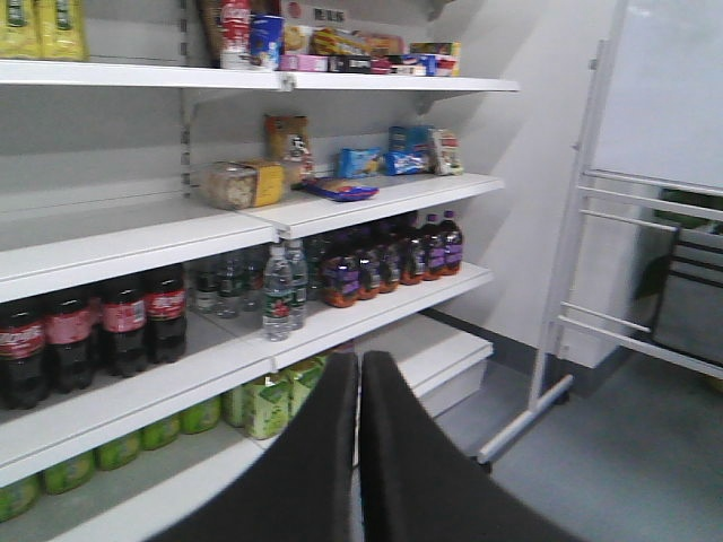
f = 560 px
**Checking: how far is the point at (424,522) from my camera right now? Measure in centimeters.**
Approx. 6.1 cm

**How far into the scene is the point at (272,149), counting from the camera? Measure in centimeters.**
Approx. 146.7 cm

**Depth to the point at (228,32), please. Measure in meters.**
Approx. 1.030 m

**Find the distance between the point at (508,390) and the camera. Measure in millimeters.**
Approx. 1947 mm

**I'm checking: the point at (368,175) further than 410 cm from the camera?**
No

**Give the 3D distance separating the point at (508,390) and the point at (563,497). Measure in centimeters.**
Approx. 50.1 cm

